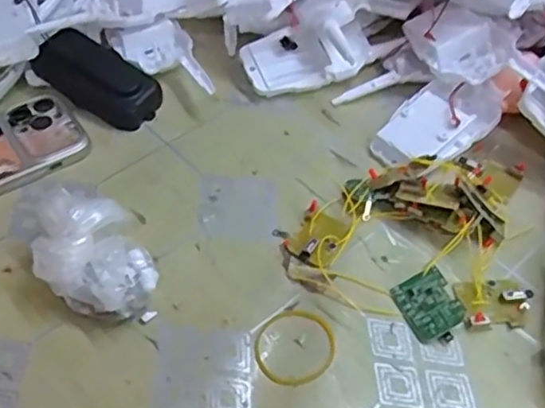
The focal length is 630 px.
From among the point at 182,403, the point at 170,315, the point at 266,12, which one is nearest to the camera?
the point at 182,403

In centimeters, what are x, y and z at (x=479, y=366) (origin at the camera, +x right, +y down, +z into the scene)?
(12.4, 9.8, 38.4)

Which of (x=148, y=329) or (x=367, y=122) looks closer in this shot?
(x=148, y=329)

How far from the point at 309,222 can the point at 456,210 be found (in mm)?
100

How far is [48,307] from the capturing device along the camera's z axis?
39.4 centimetres

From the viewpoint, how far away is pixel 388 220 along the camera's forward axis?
44.7 centimetres

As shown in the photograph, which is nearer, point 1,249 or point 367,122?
point 1,249

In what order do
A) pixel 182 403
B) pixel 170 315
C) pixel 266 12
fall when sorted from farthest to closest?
pixel 266 12, pixel 170 315, pixel 182 403

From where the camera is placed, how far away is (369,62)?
548mm

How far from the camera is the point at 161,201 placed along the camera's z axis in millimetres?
458

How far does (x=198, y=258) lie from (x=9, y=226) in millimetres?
135

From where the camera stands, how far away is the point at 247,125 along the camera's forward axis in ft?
1.679

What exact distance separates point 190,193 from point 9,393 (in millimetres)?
177

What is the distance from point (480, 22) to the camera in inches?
20.12

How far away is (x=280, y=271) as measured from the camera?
420 mm

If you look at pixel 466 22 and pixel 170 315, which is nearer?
pixel 170 315

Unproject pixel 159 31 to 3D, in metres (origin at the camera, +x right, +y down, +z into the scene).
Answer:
(-0.100, -0.153, 0.557)

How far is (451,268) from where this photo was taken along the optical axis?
42.3cm

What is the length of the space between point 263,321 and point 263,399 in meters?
0.051

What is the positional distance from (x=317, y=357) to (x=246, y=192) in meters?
0.138

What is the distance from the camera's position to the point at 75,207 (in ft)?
1.258

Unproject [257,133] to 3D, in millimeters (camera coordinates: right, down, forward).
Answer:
(-12, -57, 504)

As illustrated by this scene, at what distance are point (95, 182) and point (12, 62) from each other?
0.415ft
